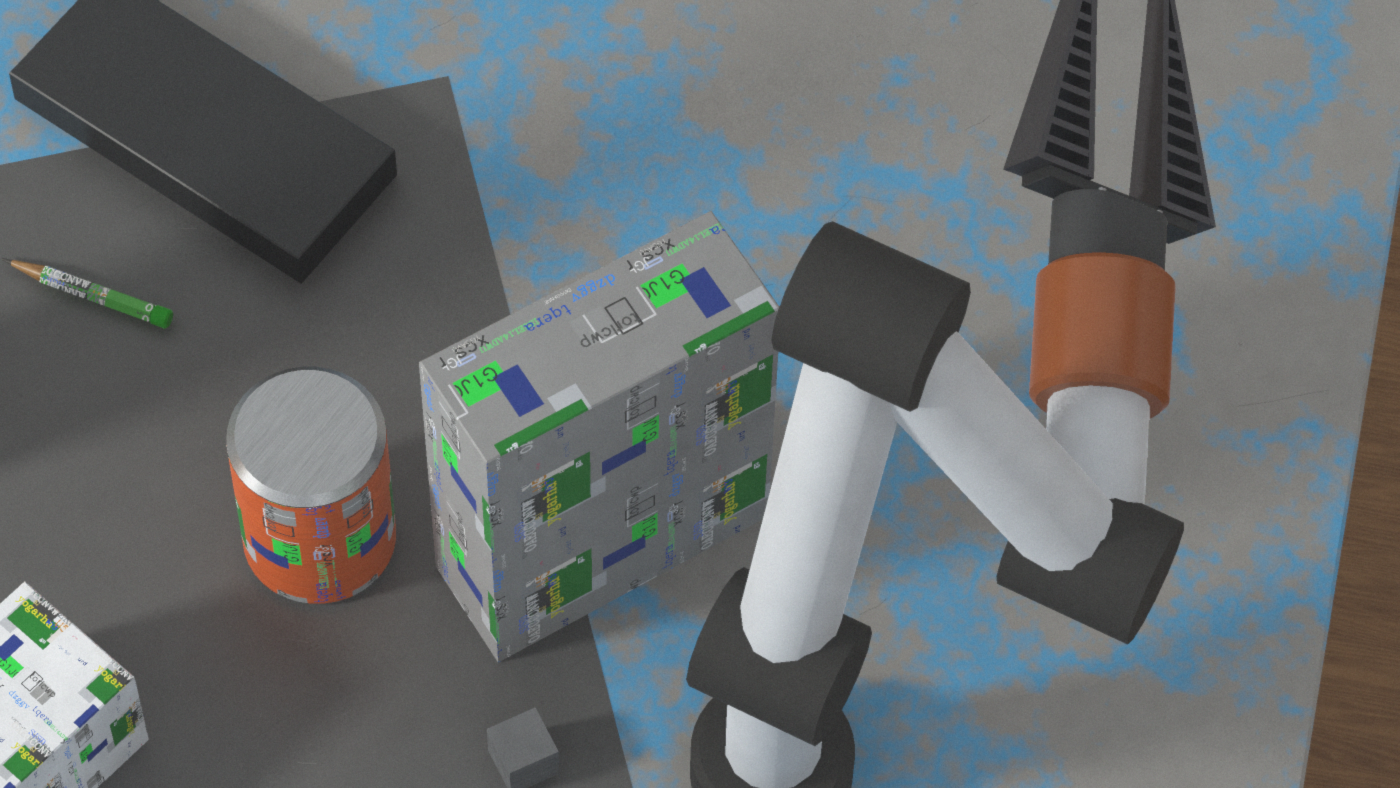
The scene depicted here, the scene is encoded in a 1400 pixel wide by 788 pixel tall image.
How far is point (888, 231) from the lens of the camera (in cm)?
226.5

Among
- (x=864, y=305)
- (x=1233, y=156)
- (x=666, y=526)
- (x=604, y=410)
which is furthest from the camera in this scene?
(x=1233, y=156)

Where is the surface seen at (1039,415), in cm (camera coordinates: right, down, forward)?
(16.7, 1.1, 221.6)

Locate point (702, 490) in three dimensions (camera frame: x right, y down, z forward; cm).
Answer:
(0.1, 4.5, 211.8)

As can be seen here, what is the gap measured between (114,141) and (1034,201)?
0.464 metres

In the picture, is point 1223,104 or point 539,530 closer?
point 539,530

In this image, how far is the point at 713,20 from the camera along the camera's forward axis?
2.324m

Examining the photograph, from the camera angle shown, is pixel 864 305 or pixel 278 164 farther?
pixel 278 164

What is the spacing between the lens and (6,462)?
2.195 metres

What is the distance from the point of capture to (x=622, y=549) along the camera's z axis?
6.960 ft

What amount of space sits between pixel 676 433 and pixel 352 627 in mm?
209

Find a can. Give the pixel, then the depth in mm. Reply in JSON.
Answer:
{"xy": [312, 484], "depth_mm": 2068}

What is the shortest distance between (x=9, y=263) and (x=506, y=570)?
1.122ft

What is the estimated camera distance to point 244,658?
2146 millimetres

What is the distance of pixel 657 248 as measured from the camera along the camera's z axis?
2.020m

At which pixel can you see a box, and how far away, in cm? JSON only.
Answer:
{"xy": [601, 434], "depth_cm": 200.8}

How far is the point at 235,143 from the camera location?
2254mm

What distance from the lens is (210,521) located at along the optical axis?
218.1cm

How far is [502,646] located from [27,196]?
355mm
